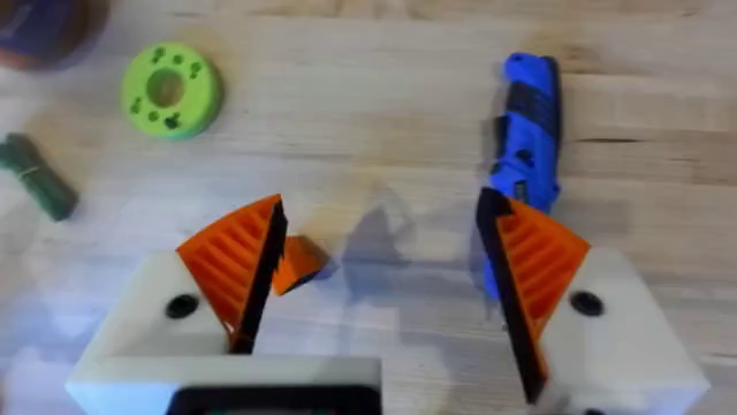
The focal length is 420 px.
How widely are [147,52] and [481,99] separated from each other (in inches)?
12.40

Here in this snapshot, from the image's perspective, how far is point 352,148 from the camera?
15.61 inches

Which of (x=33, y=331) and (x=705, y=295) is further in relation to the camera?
(x=33, y=331)

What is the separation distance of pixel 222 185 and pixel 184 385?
1.033 ft

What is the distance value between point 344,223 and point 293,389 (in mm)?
287

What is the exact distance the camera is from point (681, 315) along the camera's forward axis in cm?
36.1

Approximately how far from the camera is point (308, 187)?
0.396m

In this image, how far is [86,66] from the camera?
1.399 ft

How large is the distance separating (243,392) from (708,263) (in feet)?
1.352

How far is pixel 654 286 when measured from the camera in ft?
1.198

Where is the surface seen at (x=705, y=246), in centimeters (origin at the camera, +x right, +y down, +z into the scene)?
(28.8, 3.9, 36.5)

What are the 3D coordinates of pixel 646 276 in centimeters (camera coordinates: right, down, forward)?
(23.8, 6.5, 36.7)

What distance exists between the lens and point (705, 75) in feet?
1.253

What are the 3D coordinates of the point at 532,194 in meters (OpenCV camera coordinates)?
(0.127, -0.006, 0.337)

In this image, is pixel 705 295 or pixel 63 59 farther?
pixel 63 59

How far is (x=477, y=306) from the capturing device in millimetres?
374

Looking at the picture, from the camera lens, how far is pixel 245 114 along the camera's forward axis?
408mm

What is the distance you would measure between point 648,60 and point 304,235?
1.167 ft

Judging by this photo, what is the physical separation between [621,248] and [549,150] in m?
0.114

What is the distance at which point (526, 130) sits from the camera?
1.144 feet
